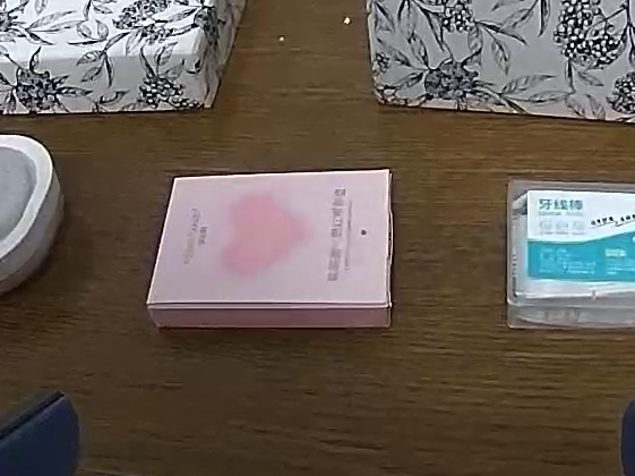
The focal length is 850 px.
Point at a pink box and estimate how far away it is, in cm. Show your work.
Location: (252, 248)
Endpoints: (159, 248), (391, 248)
Apparent size = 391 - 159 = 232 px
Real size ≈ 9.3 cm
Distance from the camera = focal length × real size / apparent size = 850 × 9.3 / 232 = 34.1 cm
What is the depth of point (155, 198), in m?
0.376
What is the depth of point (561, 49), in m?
0.352
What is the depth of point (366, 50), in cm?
42.9
